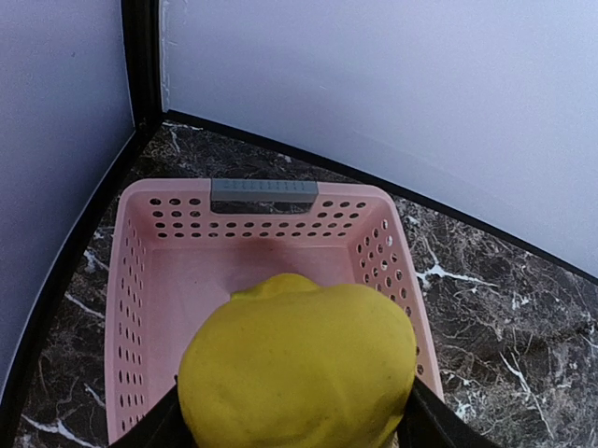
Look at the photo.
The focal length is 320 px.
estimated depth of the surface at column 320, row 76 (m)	0.307
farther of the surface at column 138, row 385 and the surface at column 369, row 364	surface at column 138, row 385
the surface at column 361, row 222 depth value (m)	0.282
